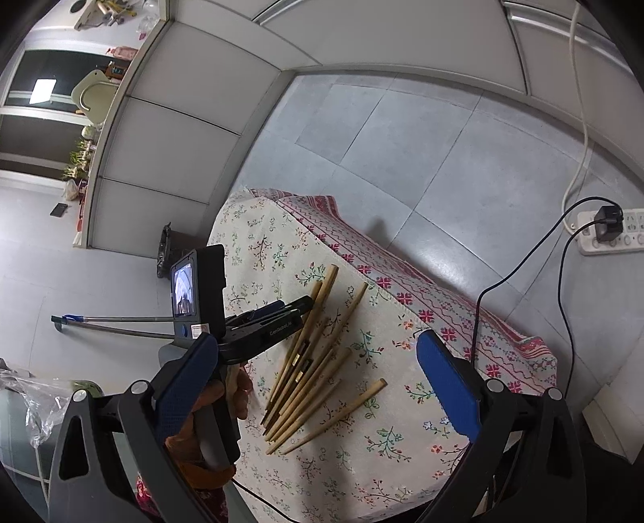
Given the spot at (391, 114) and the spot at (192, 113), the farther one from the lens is the spot at (192, 113).
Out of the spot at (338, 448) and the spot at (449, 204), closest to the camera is the spot at (338, 448).
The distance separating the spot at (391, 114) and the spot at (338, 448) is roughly 75 cm.
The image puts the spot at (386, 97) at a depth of 59 cm.
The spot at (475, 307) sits 25 cm from the camera.
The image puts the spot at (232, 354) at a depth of 18 cm.
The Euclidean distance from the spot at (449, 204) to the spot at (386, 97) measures 40 cm.
